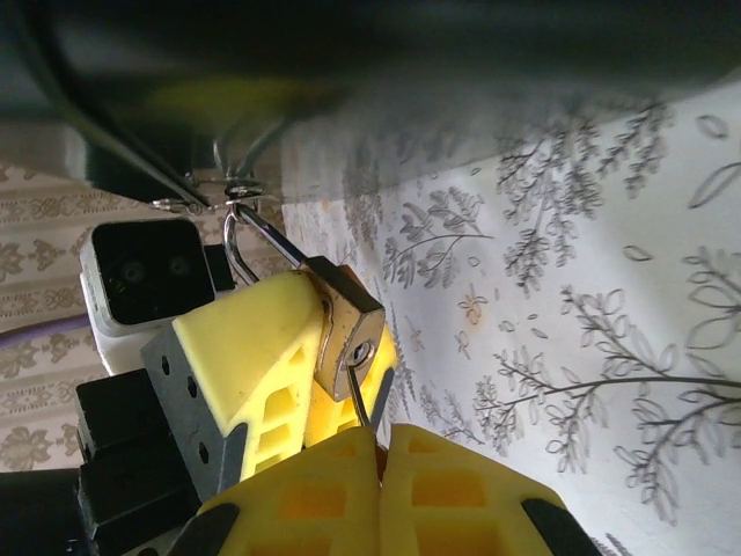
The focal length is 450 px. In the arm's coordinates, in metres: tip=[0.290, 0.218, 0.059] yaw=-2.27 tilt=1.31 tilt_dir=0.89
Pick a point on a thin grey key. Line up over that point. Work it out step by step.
Thin grey key: pixel (360, 401)
Spot straight below the gripper: (573, 404)
Offset right in the image: about -0.027 m
Offset up in the image: about -0.010 m
Image right, in the arm's axes = (cos(yaw), sin(yaw)) = (cos(-2.27), sin(-2.27)) = (-0.644, -0.765)
Image up, in the arm's axes = (-sin(yaw), cos(yaw)) = (0.765, -0.644)
Move = offset right * image right + offset up * image up = -0.027 * (-0.644, -0.765) + (-0.010) * (0.765, -0.644) = (0.010, 0.027) m
Goal = tip + move = (0.290, 0.218) + (0.010, 0.027) = (0.300, 0.245) m
Distance to move = sqrt(0.010^2 + 0.027^2) = 0.029 m
Lined up before moving (within 0.02 m)? 0.029 >= 0.02, so no
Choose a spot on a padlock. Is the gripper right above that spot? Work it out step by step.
Padlock: pixel (345, 328)
Spot straight below the gripper: (573, 404)
Offset right in the image: about -0.026 m
Offset up in the image: about 0.014 m
Image right, in the arm's axes = (cos(yaw), sin(yaw)) = (cos(-2.27), sin(-2.27)) = (-0.644, -0.765)
Image up, in the arm's axes = (-sin(yaw), cos(yaw)) = (0.765, -0.644)
Move = offset right * image right + offset up * image up = -0.026 * (-0.644, -0.765) + 0.014 * (0.765, -0.644) = (0.027, 0.011) m
Goal = tip + move = (0.290, 0.218) + (0.027, 0.011) = (0.317, 0.229) m
Distance to move = sqrt(0.027^2 + 0.011^2) = 0.029 m
Lined up (within 0.02 m)? 0.029 >= 0.02, so no
